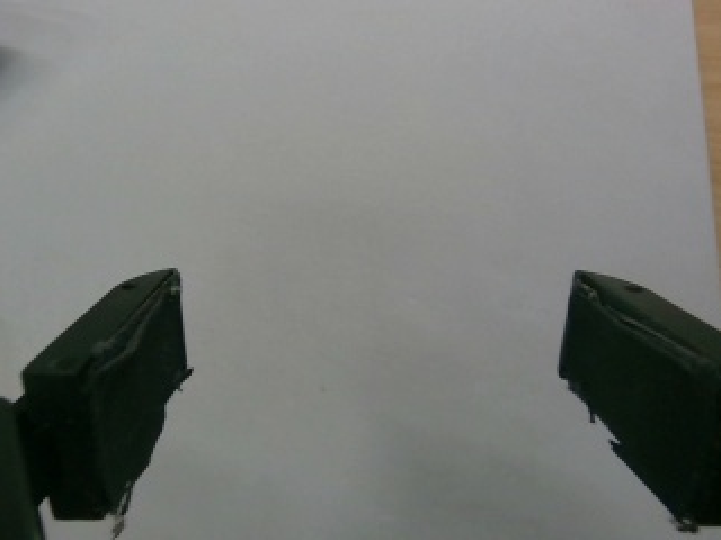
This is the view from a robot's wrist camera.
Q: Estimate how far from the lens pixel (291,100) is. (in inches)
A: The depth is 9.4 inches.
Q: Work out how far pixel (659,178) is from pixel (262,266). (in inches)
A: 6.5 inches
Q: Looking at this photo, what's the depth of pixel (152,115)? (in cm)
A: 23.2 centimeters, roughly.
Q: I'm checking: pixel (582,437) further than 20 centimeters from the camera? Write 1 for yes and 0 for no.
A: 0
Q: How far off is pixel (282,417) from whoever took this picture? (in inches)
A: Roughly 5.9 inches from the viewpoint.
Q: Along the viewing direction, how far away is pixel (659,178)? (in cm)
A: That's 20.7 centimeters.
